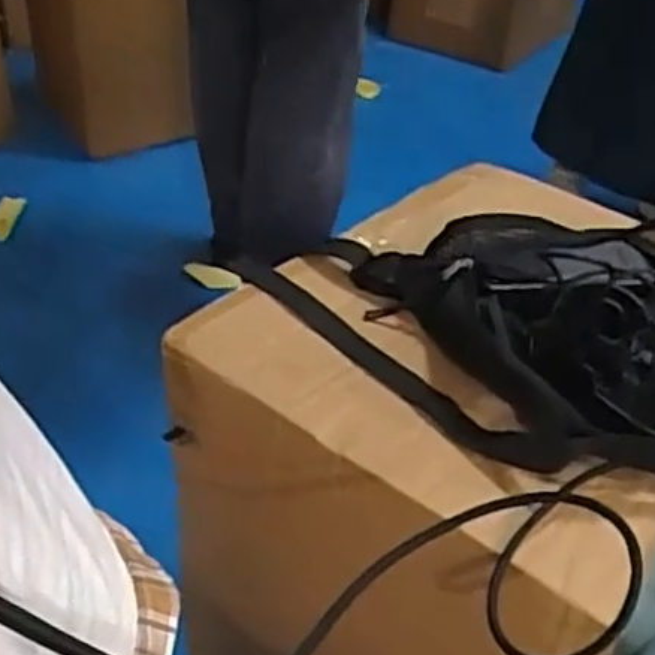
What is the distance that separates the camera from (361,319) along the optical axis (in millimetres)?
692

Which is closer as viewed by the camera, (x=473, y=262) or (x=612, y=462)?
(x=612, y=462)

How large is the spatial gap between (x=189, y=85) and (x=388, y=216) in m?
0.939

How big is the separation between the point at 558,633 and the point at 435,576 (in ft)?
0.272

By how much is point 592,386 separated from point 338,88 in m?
0.874

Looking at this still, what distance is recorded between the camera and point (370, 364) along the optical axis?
2.133 ft

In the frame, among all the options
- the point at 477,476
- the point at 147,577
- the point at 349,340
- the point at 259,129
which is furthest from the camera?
the point at 259,129

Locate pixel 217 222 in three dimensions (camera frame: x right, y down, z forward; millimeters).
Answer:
(-198, -190, 1721)

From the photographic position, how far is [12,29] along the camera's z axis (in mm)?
1944

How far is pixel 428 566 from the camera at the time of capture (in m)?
0.556

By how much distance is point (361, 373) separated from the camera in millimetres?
638

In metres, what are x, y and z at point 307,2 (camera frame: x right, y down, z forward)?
(-0.027, -0.434, 1.279)

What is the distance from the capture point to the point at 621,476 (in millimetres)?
574

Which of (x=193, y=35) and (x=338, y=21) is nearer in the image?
(x=338, y=21)

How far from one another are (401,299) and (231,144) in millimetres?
1002

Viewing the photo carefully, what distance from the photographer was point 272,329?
26.23 inches

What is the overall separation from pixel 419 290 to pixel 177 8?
1.046m

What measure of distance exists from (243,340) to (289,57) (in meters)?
0.840

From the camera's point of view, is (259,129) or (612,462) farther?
(259,129)

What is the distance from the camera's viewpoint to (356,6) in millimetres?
1207

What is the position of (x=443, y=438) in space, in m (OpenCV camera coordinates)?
(0.074, 0.071, 0.595)

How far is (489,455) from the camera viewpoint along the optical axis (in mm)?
578

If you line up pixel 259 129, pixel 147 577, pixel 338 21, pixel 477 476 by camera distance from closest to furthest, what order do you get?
pixel 147 577 < pixel 477 476 < pixel 338 21 < pixel 259 129
